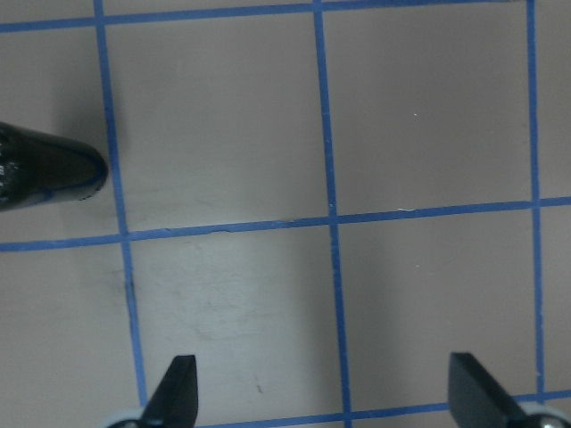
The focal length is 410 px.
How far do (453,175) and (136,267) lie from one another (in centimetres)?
38.1

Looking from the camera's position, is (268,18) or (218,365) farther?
(218,365)

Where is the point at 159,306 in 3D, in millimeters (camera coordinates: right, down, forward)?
(-151, 108, 480)

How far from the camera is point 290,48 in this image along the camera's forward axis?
0.460 m

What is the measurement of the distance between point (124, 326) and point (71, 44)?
32.3 cm

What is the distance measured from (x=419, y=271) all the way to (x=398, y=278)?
2.7 centimetres

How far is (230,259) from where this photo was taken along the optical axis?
47.8 cm

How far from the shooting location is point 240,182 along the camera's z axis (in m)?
0.471

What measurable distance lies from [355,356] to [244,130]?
0.295 meters

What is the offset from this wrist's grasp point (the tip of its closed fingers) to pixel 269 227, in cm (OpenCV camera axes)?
(-3.4, -4.2, 31.6)

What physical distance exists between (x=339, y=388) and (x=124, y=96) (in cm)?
42.0

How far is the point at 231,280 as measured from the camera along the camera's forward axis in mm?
480

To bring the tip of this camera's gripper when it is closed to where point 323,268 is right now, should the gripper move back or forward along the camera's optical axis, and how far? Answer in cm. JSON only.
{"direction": "forward", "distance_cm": 32.2}

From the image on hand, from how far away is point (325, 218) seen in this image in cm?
47.8

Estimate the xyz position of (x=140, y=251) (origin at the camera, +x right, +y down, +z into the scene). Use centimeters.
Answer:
(-17.1, 4.3, 47.4)

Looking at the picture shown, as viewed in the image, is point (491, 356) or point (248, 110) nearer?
point (248, 110)

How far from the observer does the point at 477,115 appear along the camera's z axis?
18.63 inches

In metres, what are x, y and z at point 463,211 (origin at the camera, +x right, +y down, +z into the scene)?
(0.203, -0.002, 0.482)

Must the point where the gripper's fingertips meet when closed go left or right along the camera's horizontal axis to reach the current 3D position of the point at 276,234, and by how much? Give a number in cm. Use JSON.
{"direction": "left", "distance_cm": 2.7}

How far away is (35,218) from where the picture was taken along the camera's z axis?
46.7 cm

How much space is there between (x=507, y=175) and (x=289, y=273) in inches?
10.95

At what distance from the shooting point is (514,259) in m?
0.489

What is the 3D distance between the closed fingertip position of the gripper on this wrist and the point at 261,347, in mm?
345

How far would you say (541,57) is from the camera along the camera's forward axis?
0.470 meters

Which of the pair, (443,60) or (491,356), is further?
(491,356)
